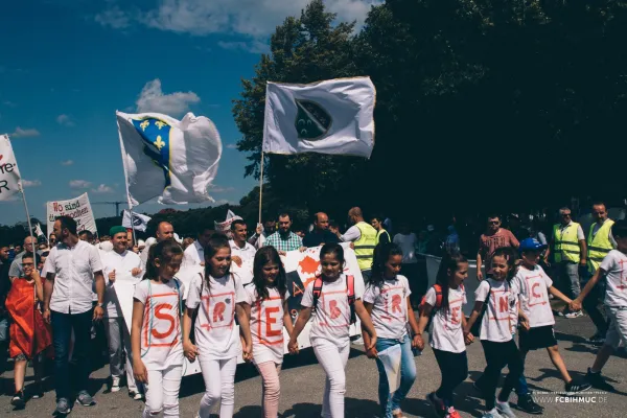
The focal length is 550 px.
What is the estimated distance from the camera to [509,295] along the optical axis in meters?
5.13

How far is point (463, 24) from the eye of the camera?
52.2ft

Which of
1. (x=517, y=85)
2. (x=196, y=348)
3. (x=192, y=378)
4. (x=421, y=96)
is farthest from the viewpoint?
(x=421, y=96)

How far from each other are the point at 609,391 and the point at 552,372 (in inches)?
31.5

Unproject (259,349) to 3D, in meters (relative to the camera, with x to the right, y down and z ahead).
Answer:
(-0.45, 1.17, 4.61)

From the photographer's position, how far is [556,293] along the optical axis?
18.4 ft

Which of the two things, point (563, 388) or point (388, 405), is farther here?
point (563, 388)

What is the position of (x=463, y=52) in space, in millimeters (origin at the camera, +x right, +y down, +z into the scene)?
(4410, -4594, 16250)

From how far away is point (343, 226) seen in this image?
1121 inches

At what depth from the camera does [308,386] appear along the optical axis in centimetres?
614

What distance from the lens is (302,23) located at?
3136 cm

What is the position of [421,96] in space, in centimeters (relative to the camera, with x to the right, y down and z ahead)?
(360, -374, 1838)

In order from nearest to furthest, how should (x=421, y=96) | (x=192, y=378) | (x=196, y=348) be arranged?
(x=196, y=348) → (x=192, y=378) → (x=421, y=96)

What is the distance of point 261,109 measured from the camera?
98.5 feet

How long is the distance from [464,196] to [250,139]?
14243 mm

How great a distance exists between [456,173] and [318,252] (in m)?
12.8

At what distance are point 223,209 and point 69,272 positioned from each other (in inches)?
1015

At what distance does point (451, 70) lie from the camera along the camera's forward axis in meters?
16.8

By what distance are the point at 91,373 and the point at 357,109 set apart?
5380 millimetres

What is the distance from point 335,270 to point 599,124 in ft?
41.0

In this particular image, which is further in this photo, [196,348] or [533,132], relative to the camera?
[533,132]

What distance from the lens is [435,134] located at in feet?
62.9
